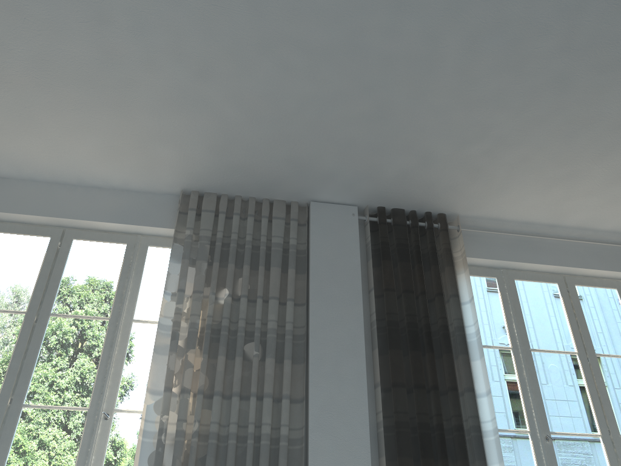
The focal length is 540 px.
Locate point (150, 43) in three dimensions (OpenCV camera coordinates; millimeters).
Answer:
(-898, -1100, 3021)

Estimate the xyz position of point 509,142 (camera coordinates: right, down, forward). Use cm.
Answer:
(135, -66, 366)

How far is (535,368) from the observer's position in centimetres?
396

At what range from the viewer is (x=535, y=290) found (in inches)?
171

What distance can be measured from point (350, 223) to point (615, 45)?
2036 mm

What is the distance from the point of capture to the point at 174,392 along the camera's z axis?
330 centimetres

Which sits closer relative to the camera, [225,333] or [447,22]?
[447,22]

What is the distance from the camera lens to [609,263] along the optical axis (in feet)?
14.7

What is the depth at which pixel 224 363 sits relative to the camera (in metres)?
3.39

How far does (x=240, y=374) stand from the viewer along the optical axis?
11.1 feet

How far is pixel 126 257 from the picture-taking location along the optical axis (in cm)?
390

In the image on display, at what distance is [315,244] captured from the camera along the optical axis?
3971 mm

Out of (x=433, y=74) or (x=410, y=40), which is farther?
(x=433, y=74)

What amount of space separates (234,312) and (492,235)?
7.33 ft

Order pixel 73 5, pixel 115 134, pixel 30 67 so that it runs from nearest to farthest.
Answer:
pixel 73 5, pixel 30 67, pixel 115 134

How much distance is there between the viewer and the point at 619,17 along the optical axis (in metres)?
2.87

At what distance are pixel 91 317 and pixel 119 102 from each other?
143 centimetres

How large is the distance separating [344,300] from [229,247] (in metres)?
0.92

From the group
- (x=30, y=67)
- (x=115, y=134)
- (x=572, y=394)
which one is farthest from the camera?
(x=572, y=394)

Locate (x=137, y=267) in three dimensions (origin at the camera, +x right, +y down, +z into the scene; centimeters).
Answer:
(-124, 20, 387)

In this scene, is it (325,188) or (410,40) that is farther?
(325,188)

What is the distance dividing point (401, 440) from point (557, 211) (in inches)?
89.5

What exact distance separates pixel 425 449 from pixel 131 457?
1757 mm
